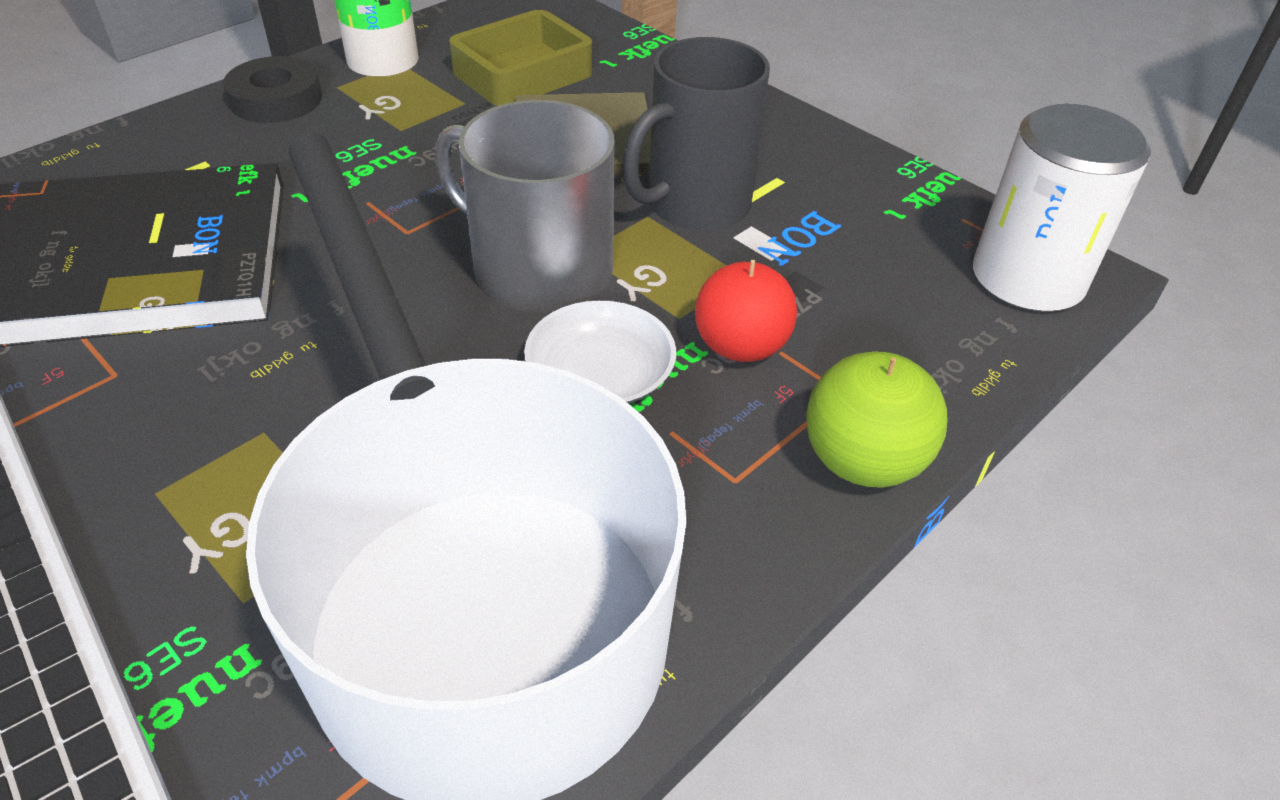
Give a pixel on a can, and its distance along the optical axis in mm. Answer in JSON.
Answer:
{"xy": [1058, 205], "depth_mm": 565}

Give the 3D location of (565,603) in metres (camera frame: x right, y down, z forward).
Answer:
(-0.035, 0.096, 0.460)

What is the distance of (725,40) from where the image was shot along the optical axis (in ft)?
2.12

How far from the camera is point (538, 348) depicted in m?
0.57

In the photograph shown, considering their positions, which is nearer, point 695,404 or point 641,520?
point 641,520

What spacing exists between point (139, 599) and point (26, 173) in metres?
0.41

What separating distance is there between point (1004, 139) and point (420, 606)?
72.05 inches

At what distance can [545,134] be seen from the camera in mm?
618

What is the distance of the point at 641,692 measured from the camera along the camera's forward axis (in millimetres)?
397

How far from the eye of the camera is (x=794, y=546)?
491mm

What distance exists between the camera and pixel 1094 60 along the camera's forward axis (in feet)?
7.24

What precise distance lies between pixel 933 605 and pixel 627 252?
0.74 metres

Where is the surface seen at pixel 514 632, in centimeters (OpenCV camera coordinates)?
(-5.8, 10.7, 44.8)

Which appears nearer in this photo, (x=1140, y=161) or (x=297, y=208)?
(x=1140, y=161)

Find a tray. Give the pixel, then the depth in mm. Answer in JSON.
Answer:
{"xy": [519, 47], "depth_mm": 843}

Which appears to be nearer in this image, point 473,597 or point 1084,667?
point 473,597

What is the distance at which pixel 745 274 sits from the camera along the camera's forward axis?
55.4 cm

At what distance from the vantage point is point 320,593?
0.45m
